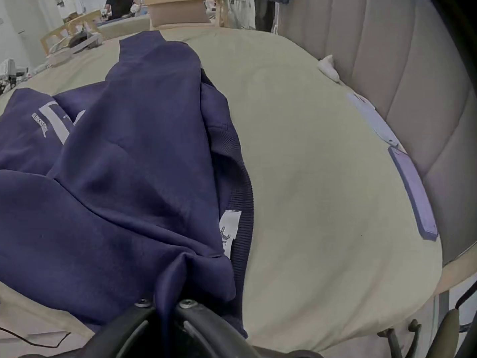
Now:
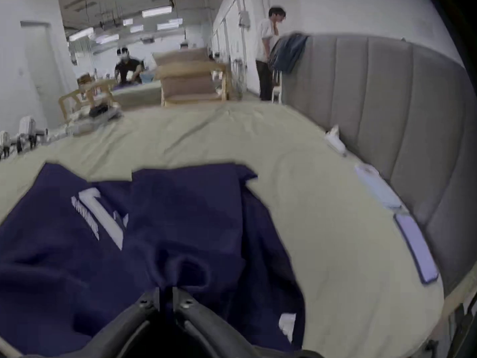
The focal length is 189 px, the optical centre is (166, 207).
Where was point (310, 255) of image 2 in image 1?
[277, 152]
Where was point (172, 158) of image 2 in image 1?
hidden
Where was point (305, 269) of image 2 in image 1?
[269, 165]
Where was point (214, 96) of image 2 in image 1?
[206, 24]
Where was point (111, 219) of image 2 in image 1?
[60, 121]
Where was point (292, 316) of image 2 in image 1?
[242, 212]
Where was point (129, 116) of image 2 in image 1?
[109, 42]
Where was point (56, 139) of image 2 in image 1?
[34, 74]
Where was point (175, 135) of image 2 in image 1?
hidden
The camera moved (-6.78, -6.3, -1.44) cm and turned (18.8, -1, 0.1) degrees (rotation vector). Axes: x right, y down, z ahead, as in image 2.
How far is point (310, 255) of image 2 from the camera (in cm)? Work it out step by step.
Same point in image 1: (277, 152)
Lens distortion: too large to triangulate
Estimated depth ≈ 19.8 cm
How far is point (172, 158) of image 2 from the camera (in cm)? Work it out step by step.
Same point in image 1: hidden, so can't triangulate
Estimated depth ≈ 43.2 cm
